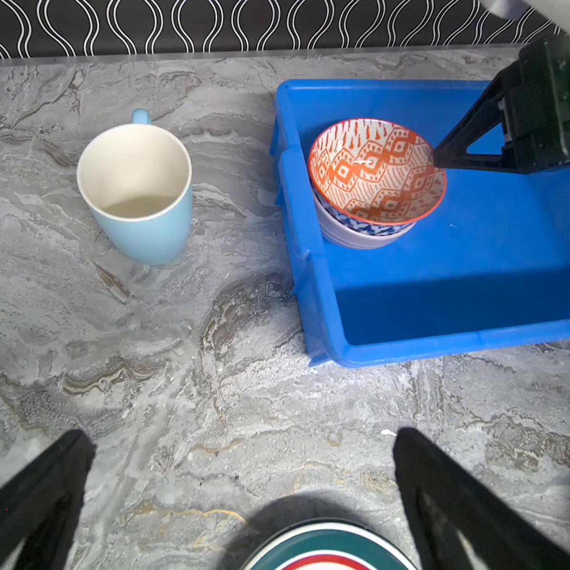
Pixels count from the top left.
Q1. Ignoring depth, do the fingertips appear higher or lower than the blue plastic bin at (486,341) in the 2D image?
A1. Lower.

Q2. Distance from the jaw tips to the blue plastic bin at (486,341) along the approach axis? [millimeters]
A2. 113 millimeters.

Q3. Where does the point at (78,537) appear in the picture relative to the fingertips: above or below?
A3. Below.

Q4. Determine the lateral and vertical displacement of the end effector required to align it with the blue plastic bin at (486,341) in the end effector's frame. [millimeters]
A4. 171 millimeters to the right, 55 millimeters down.

